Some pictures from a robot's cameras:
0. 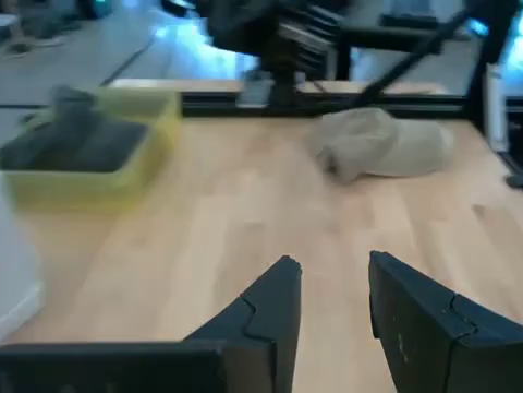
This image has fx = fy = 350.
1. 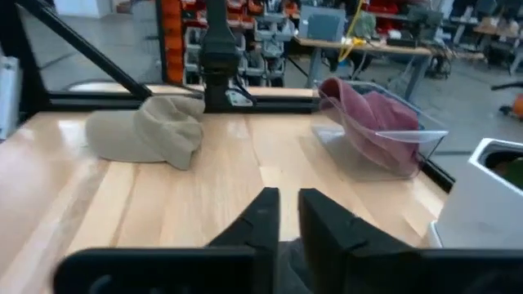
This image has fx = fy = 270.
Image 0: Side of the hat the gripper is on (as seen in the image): left
